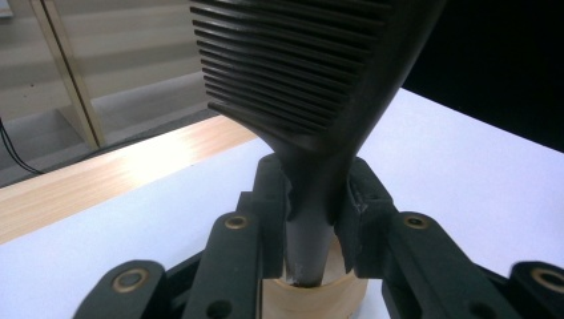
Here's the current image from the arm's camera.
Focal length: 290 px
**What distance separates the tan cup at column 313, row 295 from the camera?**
11.9 centimetres.

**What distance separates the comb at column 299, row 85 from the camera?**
7.2 centimetres.

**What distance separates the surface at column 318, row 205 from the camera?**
9.1 centimetres.

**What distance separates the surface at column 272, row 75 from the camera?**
7.4 centimetres.

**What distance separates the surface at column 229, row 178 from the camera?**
29.6 centimetres.

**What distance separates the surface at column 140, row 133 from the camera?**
151.7 centimetres.

